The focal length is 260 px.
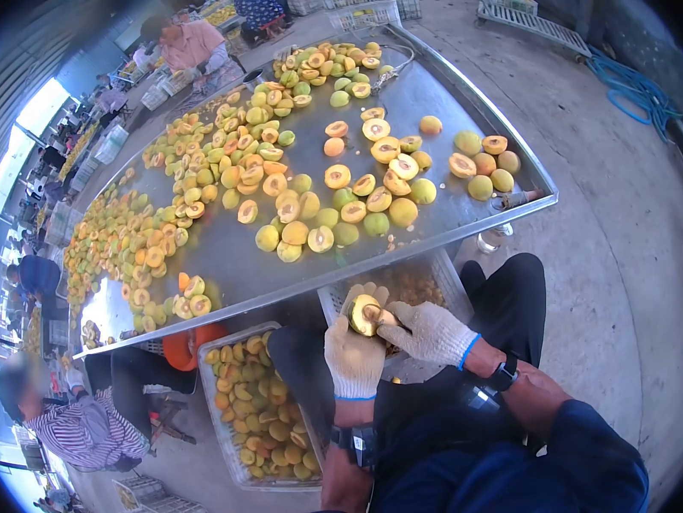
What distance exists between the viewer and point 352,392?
35.9 centimetres

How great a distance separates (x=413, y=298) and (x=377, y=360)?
53.5 cm

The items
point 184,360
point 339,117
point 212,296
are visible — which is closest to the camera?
point 212,296

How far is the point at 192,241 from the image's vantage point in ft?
2.55

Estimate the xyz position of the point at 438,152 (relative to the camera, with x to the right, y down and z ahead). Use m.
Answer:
(0.250, -0.270, 0.615)

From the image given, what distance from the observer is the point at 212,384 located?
74.5 centimetres

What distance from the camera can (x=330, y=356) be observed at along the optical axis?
0.36 m

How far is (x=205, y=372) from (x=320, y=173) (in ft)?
2.41

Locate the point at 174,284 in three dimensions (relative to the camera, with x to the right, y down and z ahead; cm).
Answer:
(-54.9, 8.8, 73.8)

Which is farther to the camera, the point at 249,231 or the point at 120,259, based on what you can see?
the point at 120,259

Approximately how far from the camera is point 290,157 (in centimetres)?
75.8

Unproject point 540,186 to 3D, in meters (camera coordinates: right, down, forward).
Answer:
(0.476, -0.172, 0.480)

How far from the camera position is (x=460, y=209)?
54.3 cm

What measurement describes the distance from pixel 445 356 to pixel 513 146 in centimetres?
57.6

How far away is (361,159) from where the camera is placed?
2.170 ft

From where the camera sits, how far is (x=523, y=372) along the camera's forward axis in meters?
0.29

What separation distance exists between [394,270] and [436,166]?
1.470 feet

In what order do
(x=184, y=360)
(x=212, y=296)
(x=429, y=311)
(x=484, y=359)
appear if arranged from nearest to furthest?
(x=484, y=359) → (x=429, y=311) → (x=212, y=296) → (x=184, y=360)

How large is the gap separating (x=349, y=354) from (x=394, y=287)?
0.61 m

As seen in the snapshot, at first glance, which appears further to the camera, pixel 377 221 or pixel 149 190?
pixel 149 190

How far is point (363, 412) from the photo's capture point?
1.157 ft

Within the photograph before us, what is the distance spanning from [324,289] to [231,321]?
54.9cm

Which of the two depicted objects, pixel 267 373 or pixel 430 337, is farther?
pixel 267 373
